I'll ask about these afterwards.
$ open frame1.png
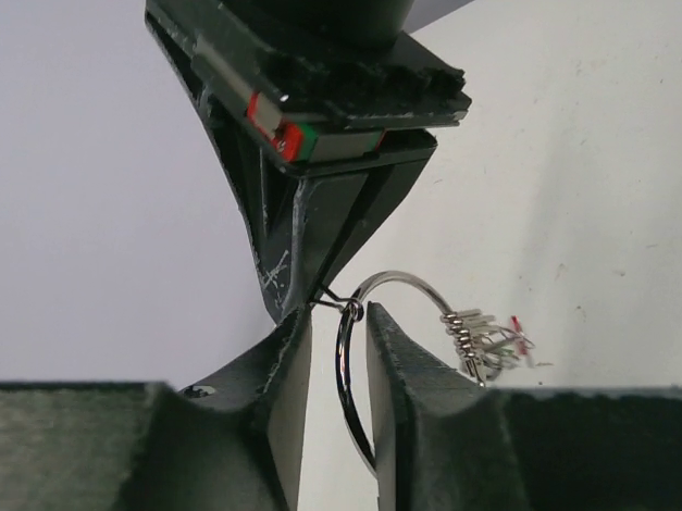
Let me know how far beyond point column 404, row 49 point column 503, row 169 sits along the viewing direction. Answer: 34.8 centimetres
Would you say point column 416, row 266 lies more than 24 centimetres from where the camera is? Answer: Yes
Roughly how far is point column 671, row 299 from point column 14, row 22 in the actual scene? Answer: 77.2 centimetres
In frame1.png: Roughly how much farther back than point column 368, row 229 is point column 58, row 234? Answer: 42.5 centimetres
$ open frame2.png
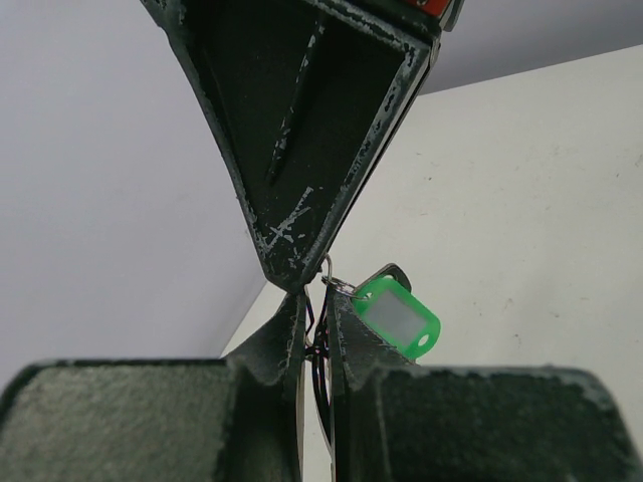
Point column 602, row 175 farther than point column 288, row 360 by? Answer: 36.5 centimetres
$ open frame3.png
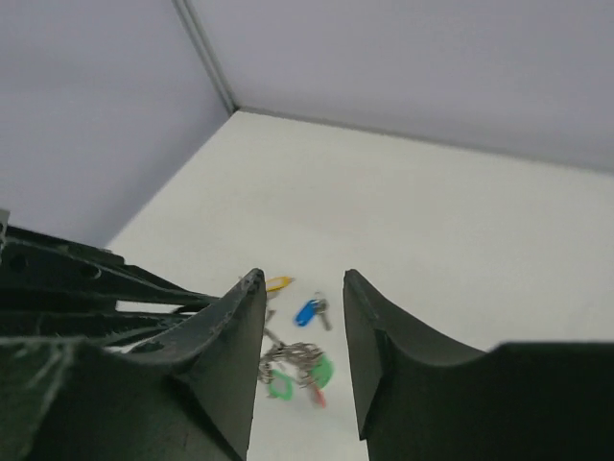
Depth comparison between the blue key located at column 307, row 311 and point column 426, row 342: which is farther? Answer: The blue key located at column 307, row 311
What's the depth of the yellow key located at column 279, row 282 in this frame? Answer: 61.2 centimetres
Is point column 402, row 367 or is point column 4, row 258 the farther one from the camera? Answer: Point column 4, row 258
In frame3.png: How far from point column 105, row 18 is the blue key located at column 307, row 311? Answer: 67.2 centimetres
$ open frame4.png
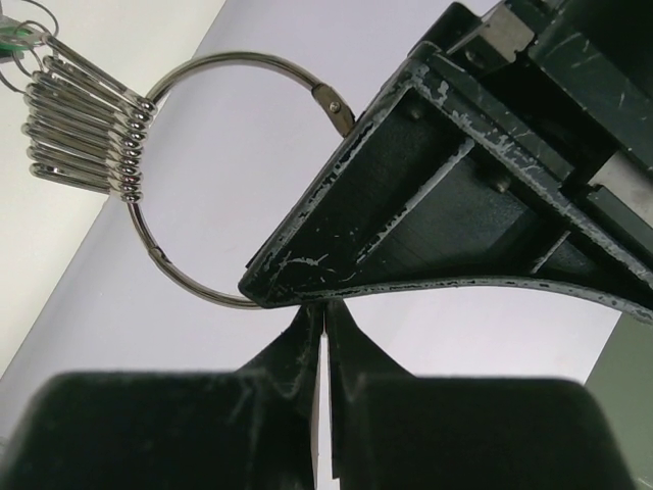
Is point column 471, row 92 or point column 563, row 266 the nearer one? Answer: Point column 471, row 92
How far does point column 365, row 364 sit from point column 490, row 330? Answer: 72.7 centimetres
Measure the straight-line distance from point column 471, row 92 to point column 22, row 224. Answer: 61.2 centimetres
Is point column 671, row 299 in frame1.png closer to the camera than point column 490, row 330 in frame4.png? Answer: Yes
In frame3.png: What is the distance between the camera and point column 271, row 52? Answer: 80.0 centimetres
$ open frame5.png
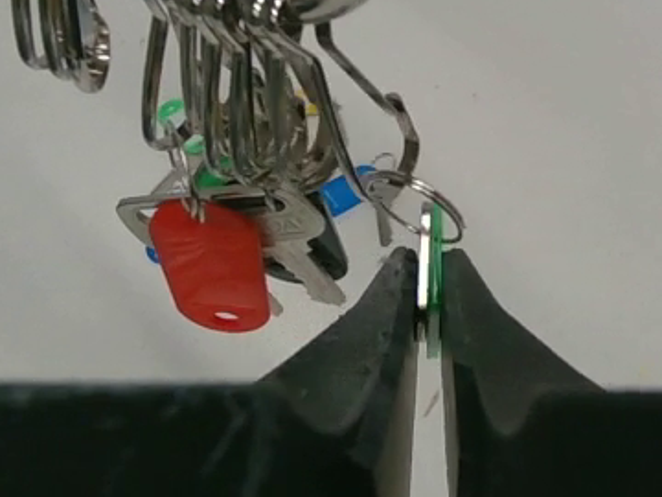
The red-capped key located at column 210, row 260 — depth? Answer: 14.9 centimetres
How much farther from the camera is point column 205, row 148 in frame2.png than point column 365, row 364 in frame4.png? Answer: 63.5 centimetres
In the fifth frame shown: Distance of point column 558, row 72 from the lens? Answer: 49.4 centimetres
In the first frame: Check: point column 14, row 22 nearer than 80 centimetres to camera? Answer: Yes
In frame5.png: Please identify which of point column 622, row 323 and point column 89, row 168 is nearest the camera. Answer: Point column 622, row 323
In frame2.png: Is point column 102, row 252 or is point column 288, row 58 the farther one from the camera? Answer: Point column 102, row 252
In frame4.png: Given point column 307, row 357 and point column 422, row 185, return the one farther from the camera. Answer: Point column 422, row 185
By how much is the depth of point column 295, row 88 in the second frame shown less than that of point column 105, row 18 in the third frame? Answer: 60.8 centimetres
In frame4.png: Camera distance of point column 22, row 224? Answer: 52.0 centimetres
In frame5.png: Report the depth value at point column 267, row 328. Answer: 40.7 centimetres
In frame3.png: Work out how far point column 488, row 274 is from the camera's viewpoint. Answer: 53.3 centimetres
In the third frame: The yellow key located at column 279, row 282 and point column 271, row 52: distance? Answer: 50.7 centimetres
